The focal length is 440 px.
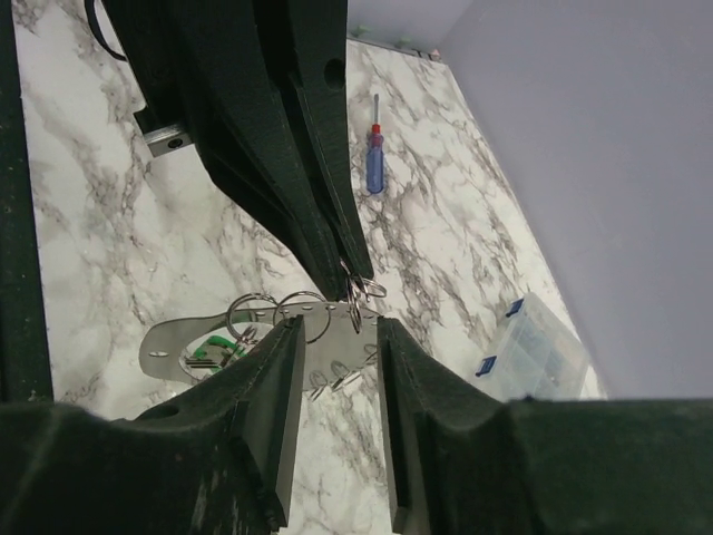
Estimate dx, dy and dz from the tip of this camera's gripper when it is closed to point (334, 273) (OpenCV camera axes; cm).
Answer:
(-0.4, -1.8, 1.4)

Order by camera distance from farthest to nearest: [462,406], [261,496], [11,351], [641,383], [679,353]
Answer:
[641,383] → [679,353] → [11,351] → [261,496] → [462,406]

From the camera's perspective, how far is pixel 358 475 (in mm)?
425

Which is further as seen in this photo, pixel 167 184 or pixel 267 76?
pixel 167 184

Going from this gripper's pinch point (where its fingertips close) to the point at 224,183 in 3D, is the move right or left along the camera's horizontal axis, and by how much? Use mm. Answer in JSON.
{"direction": "left", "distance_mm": 51}

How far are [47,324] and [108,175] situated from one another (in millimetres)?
158

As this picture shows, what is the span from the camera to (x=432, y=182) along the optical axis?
683 millimetres

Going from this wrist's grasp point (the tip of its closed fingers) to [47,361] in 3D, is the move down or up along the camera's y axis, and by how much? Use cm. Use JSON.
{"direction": "down", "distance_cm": 5.3}

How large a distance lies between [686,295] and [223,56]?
69.0 centimetres

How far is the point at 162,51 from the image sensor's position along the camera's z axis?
0.412 ft

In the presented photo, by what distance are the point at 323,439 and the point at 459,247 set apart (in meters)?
0.352

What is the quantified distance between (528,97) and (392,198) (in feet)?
1.140

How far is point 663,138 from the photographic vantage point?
0.600 meters

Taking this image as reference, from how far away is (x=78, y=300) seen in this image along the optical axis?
0.368 m

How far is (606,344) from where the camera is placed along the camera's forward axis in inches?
27.20

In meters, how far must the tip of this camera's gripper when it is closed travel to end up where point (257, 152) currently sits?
0.063

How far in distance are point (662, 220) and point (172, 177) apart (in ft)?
2.116

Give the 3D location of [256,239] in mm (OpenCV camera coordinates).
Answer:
(-114, -35, 481)

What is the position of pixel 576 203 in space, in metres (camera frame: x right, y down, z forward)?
(0.354, -0.110, 0.709)

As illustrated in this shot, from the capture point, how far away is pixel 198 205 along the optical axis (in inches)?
18.21

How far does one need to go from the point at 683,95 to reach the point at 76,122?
0.737m

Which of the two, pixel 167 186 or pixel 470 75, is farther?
pixel 470 75

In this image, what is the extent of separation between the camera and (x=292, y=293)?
18.49 inches

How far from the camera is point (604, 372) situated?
698 millimetres

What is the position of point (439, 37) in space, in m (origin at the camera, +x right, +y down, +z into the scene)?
(0.162, -0.476, 0.885)

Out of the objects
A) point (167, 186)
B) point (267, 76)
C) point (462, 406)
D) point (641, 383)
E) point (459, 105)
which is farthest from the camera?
point (459, 105)

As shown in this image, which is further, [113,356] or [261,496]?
[113,356]
